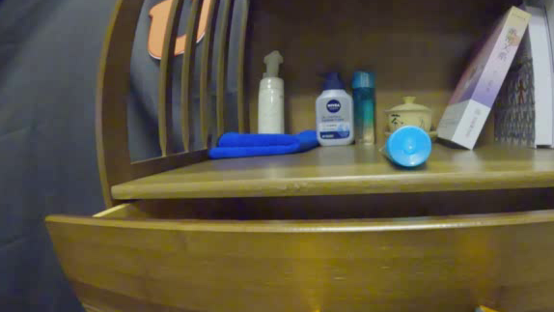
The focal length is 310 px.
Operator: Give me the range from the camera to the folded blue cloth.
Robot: about 17.3 in
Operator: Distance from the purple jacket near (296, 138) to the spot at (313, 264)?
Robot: not found
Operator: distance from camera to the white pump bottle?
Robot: about 20.9 in
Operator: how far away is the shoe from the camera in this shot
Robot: no shoe in this image
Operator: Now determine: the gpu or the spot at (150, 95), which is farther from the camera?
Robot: no gpu in this image
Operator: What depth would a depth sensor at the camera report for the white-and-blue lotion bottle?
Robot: about 19.7 in
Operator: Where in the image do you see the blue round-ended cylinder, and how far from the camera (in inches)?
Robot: (409, 147), 8.0 in
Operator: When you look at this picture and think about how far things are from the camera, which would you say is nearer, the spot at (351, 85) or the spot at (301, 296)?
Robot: the spot at (301, 296)
